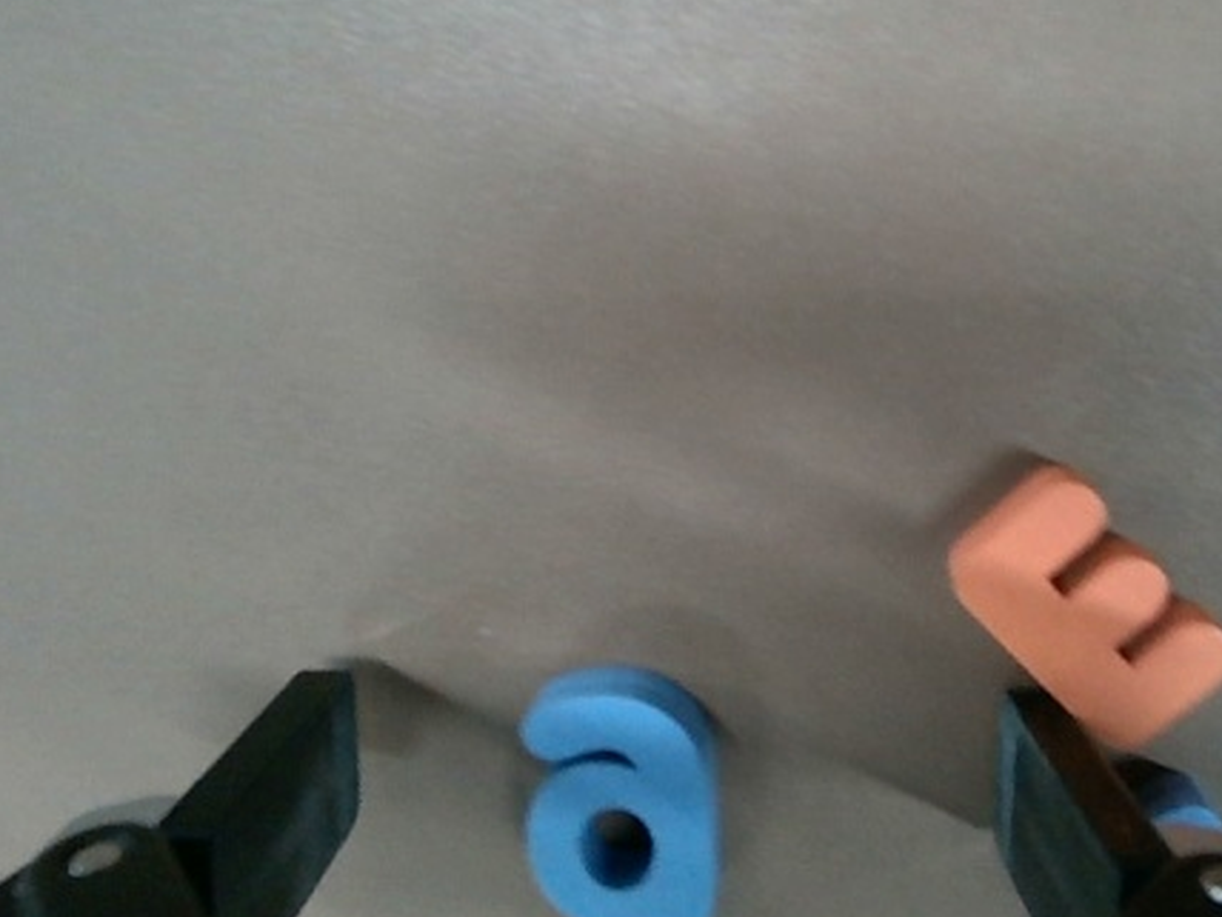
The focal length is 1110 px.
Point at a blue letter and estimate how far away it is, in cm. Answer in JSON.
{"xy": [623, 809], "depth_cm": 14.8}
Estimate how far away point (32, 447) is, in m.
0.148
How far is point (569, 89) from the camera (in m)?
0.134
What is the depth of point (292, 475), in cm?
14.5
